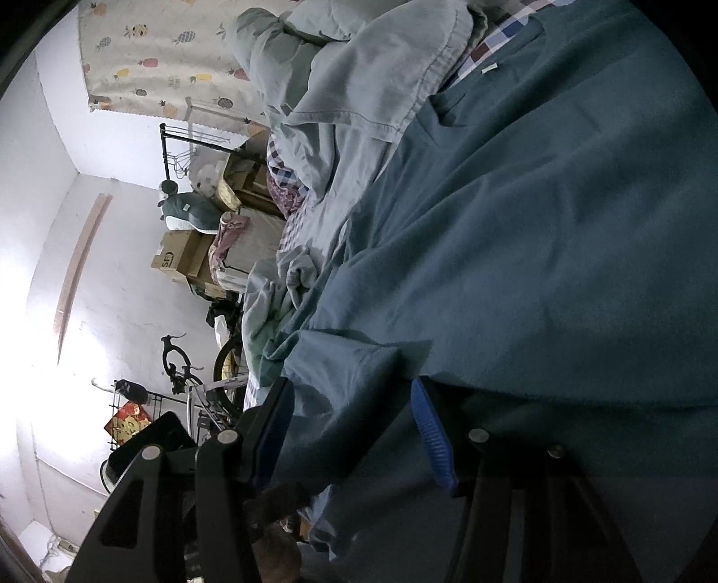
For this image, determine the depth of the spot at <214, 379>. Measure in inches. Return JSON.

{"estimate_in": 58.2}

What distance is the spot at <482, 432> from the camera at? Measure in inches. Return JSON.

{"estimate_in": 3.0}

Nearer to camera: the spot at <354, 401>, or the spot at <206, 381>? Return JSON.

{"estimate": "spot at <354, 401>"}

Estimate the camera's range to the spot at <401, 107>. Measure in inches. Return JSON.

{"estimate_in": 10.0}

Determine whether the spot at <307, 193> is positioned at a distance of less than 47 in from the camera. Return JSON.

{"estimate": true}

